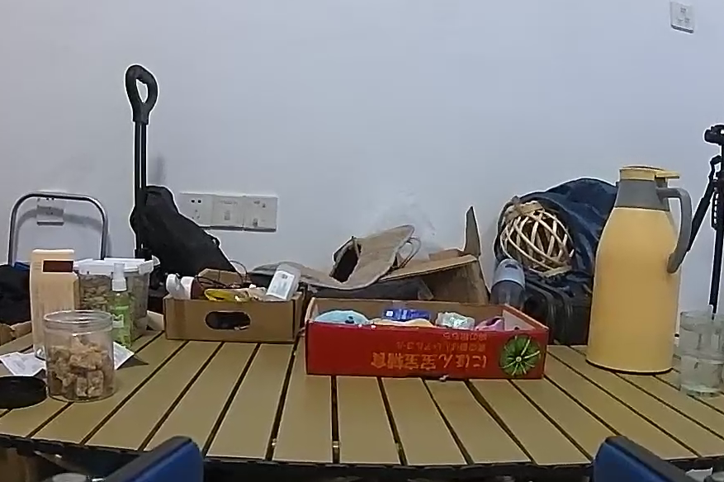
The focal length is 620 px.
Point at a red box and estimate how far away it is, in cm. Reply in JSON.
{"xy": [426, 356], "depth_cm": 80.1}
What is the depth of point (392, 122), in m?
1.568
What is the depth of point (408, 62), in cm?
155.4
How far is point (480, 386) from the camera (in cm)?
79.2
